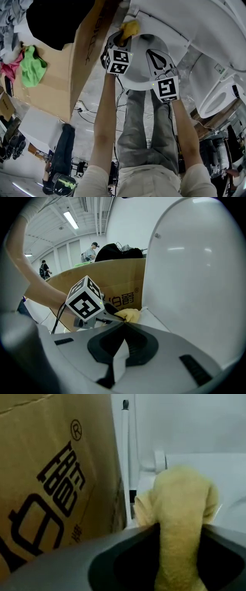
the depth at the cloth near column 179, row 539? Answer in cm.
approx. 8.5 centimeters
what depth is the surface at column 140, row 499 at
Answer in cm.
approx. 11.9 centimeters
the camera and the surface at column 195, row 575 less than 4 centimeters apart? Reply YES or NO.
NO
